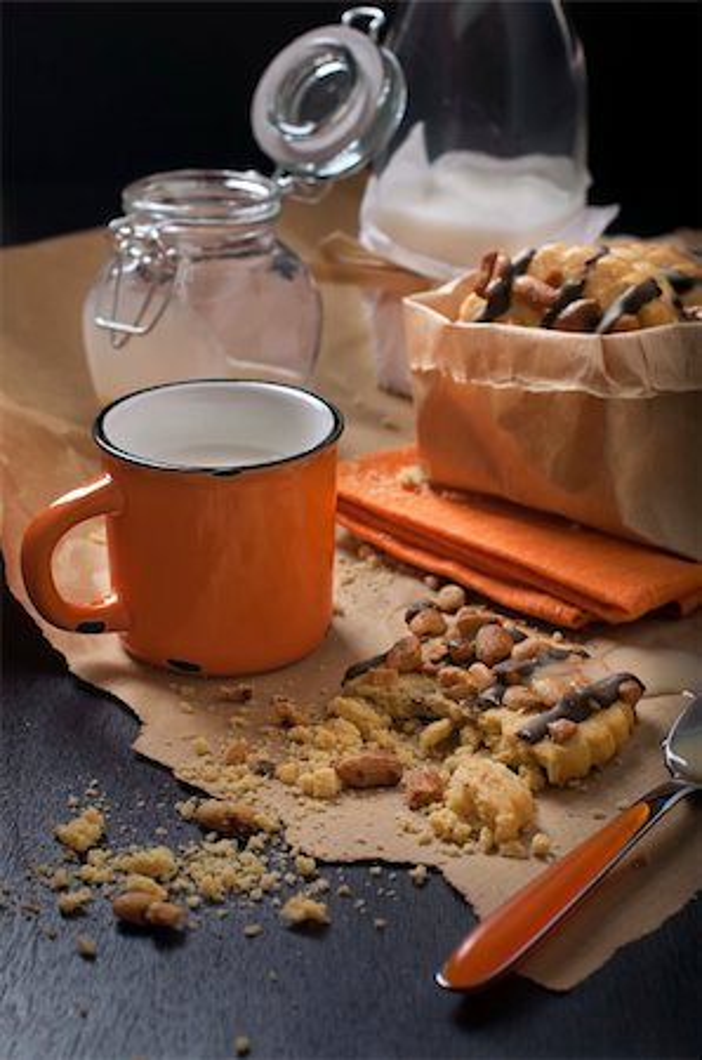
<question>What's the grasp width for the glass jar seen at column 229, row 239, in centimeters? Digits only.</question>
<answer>7.8</answer>
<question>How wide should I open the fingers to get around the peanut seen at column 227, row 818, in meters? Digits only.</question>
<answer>0.010</answer>
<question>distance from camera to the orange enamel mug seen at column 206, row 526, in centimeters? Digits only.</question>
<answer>89.6</answer>
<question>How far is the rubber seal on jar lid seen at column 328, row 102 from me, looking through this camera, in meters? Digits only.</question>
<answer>1.129</answer>
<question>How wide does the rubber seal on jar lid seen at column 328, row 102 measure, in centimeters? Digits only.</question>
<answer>6.2</answer>
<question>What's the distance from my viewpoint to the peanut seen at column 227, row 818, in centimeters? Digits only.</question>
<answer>83.6</answer>
